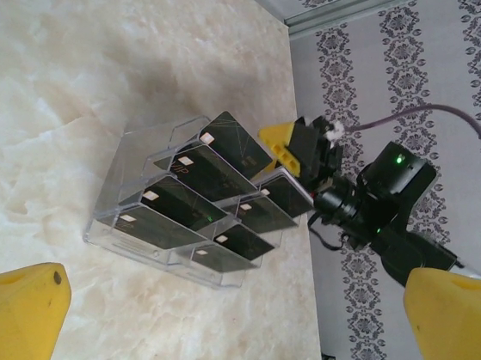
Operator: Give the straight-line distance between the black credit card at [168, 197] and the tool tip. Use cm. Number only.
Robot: 19.4
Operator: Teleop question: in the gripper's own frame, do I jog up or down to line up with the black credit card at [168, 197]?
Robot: down
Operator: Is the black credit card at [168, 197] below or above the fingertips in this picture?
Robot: above
